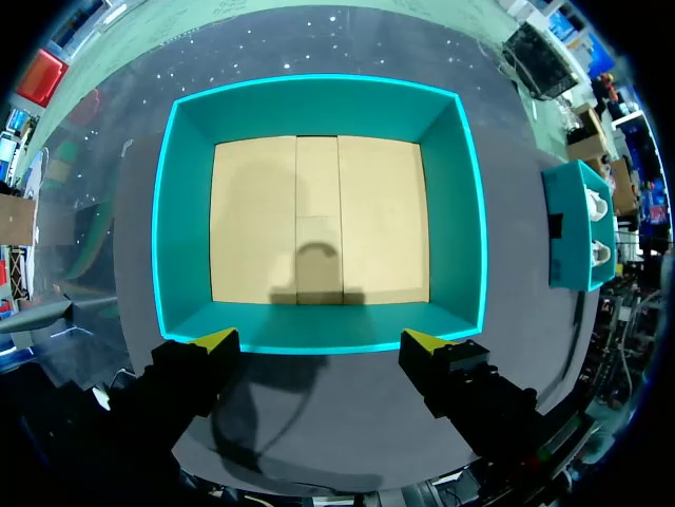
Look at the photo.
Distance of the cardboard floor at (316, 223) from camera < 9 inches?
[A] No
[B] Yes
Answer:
[A]
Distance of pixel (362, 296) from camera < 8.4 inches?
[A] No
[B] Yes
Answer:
[A]
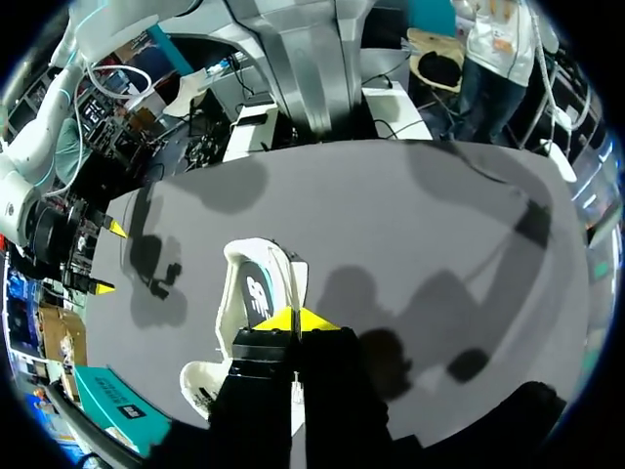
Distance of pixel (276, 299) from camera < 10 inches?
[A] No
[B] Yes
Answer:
[B]
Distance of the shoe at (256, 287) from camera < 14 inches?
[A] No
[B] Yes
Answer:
[B]
